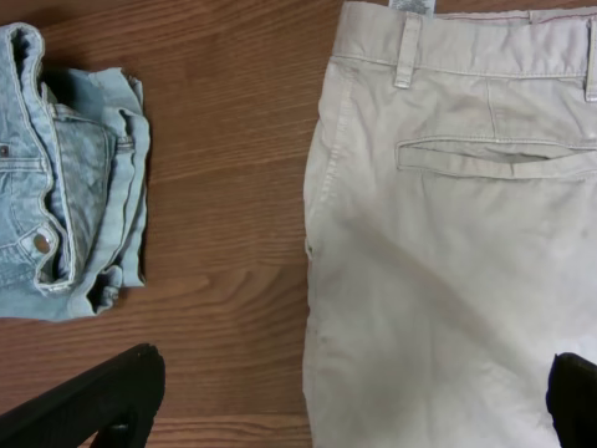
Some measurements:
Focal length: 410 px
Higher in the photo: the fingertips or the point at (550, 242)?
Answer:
The point at (550, 242)
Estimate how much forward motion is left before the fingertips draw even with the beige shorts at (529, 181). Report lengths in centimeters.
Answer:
22.1 cm
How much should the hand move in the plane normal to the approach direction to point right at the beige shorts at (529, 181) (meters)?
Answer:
0.130 m to the right, 0.033 m down
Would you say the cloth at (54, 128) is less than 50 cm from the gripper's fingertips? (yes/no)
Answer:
Yes
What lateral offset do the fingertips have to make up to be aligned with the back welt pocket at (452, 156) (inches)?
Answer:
2.9 in to the right
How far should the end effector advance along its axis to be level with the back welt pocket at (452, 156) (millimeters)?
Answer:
238 mm
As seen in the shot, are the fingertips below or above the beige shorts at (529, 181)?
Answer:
Below
